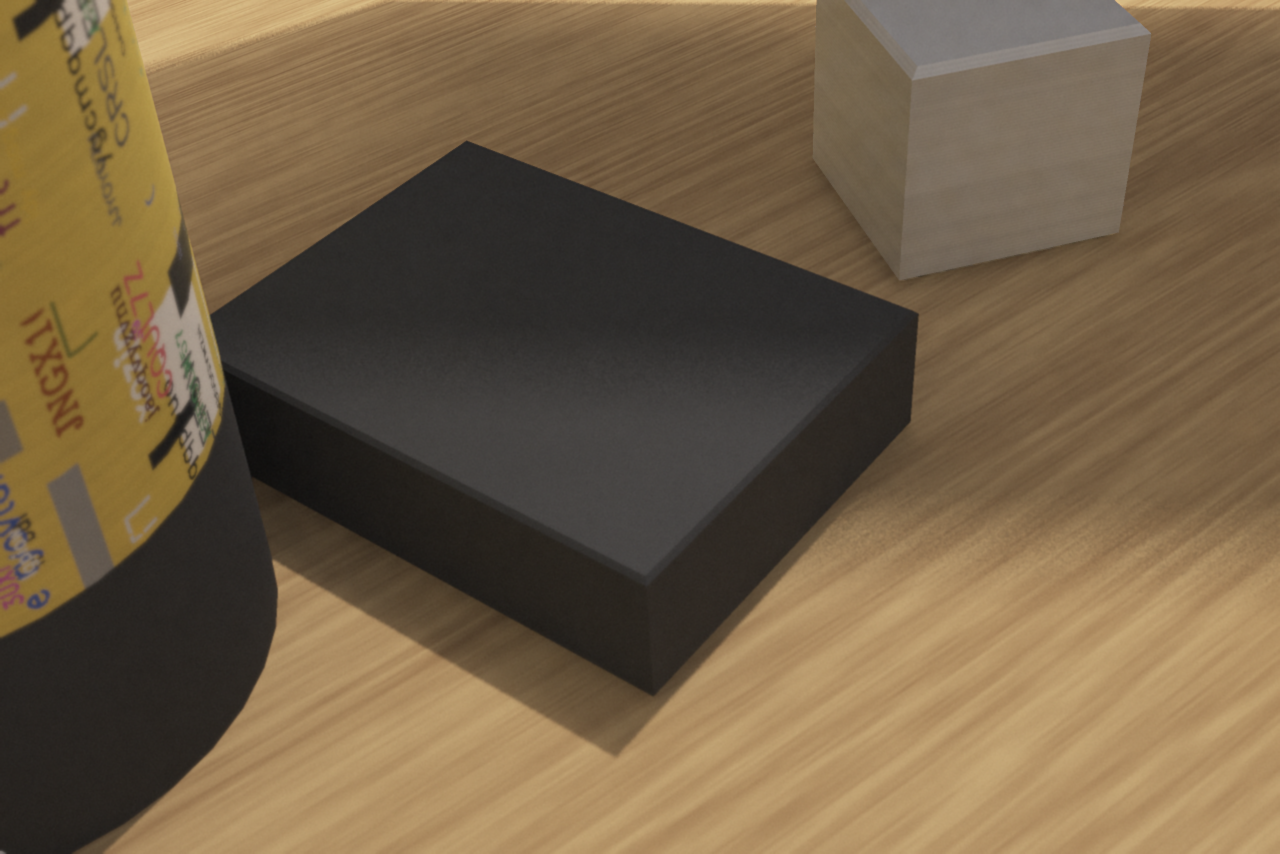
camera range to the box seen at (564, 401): 9.9 inches
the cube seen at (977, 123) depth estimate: 11.4 inches
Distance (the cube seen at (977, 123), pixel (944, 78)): 0.5 inches
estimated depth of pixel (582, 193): 11.5 inches
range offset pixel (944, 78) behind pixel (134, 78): 3.4 inches
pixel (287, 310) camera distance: 10.7 inches
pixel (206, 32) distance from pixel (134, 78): 8.2 inches
